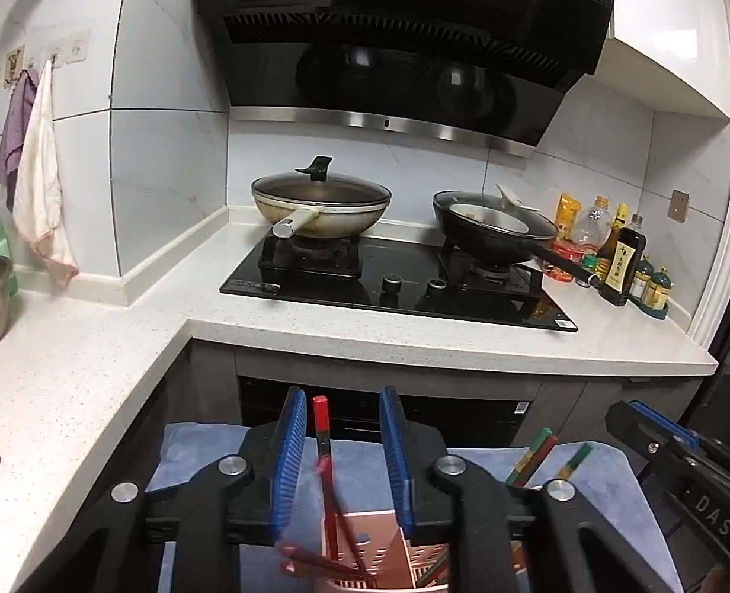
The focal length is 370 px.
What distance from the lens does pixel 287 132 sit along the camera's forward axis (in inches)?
38.93

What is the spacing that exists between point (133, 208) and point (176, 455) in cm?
45.4

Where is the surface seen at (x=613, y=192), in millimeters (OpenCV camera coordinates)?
(893, -369, 1045)

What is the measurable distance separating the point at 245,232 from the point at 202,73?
1.558 ft

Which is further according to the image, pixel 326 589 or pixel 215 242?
pixel 215 242

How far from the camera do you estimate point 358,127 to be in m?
0.985

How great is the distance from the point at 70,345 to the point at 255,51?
0.782 meters

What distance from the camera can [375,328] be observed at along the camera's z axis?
0.631 m

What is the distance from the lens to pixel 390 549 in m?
0.252

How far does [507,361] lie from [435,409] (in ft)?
0.559

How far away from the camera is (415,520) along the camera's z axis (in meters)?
0.067

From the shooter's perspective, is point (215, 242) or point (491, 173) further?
point (491, 173)

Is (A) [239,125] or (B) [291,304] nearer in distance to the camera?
(B) [291,304]

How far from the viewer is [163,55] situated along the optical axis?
1.718ft

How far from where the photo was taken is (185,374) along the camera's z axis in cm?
60.4

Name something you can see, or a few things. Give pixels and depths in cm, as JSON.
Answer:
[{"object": "black hob", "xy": [400, 284], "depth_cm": 72.1}, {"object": "blue cloth", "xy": [199, 449], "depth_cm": 40.0}, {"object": "red chopstick", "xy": [323, 449], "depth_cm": 20.6}, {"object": "L-shaped white counter", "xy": [63, 390], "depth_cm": 35.8}]

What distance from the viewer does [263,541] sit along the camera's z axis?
0.066 metres

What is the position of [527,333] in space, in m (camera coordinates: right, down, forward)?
(0.328, 0.073, 0.683)
